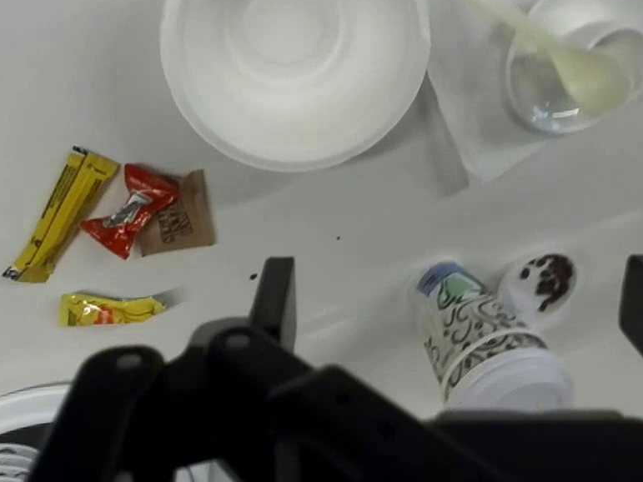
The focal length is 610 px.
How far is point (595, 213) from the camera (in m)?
0.559
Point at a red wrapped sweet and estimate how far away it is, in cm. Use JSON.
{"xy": [133, 211], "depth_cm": 41.5}
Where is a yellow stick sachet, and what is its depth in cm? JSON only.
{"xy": [63, 216], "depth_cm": 40.4}
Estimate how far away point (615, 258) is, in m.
0.597
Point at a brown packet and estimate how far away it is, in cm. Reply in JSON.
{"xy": [182, 216], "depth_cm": 43.3}
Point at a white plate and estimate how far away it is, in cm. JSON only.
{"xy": [293, 37], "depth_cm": 39.6}
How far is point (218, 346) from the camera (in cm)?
11.3
